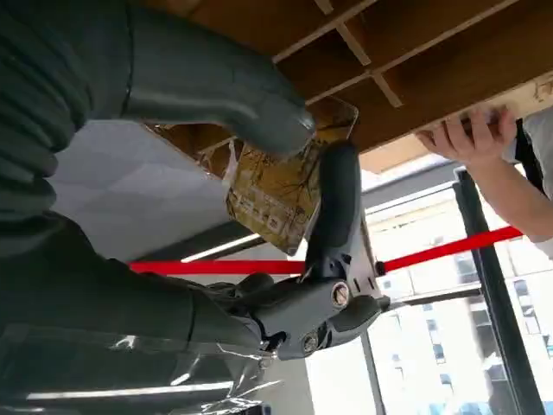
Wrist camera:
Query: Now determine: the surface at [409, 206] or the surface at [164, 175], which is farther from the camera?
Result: The surface at [409, 206]
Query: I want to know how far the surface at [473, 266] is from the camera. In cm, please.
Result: About 334 centimeters
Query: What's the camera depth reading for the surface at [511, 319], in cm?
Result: About 290 centimeters
